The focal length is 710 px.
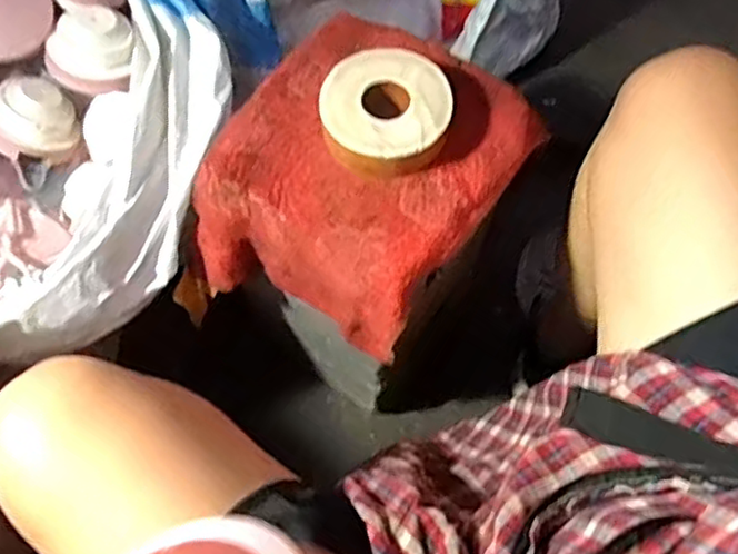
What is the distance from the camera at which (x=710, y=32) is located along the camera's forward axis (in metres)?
1.239

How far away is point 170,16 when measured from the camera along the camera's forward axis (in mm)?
611

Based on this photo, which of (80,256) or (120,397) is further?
(80,256)

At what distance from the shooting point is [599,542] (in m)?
0.369

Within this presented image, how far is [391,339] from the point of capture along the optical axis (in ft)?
1.807

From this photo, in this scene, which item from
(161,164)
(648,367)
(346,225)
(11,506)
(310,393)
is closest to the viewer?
(11,506)

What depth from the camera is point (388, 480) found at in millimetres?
489

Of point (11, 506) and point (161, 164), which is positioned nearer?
point (11, 506)

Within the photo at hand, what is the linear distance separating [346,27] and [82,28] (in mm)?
229

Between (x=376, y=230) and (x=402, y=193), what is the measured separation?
0.038 meters

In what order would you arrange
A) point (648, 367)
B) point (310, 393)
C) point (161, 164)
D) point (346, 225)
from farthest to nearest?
1. point (310, 393)
2. point (161, 164)
3. point (346, 225)
4. point (648, 367)

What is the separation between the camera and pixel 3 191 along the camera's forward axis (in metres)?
0.601

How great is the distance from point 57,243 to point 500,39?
63.5 cm

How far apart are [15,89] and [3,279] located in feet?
0.537

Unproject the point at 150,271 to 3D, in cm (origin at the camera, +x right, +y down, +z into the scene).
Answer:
(-18.4, -0.4, 58.8)

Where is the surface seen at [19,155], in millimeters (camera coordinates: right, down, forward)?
(-302, -105, 603)

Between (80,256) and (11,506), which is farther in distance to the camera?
(80,256)

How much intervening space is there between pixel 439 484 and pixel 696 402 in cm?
22.9

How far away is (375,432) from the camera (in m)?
0.861

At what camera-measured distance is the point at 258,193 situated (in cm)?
53.3

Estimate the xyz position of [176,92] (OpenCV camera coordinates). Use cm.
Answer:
(-16.6, -15.8, 60.4)

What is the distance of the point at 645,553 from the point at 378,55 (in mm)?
394

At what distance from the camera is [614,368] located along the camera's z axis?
1.626 ft
